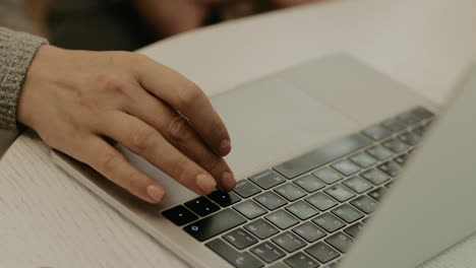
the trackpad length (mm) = 117
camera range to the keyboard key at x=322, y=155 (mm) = 882
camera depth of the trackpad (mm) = 918
